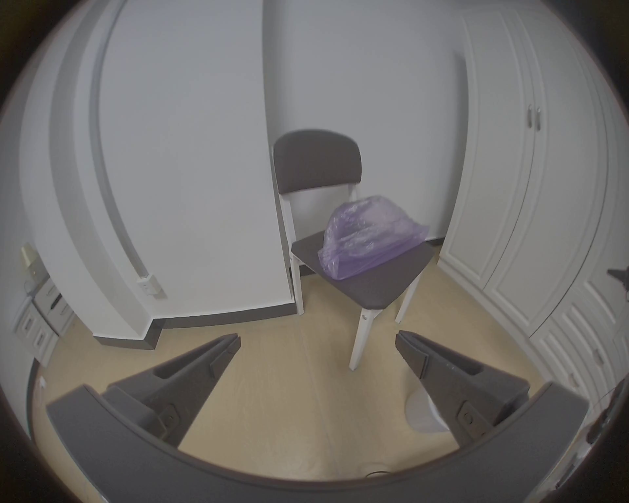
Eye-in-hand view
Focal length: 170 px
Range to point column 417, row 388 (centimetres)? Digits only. 48.0
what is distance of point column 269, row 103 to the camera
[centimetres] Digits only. 57.0
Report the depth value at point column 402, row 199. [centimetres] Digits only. 97.5
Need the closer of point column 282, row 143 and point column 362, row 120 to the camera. point column 282, row 143
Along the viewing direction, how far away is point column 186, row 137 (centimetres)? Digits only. 37.2
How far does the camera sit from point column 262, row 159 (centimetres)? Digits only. 47.2
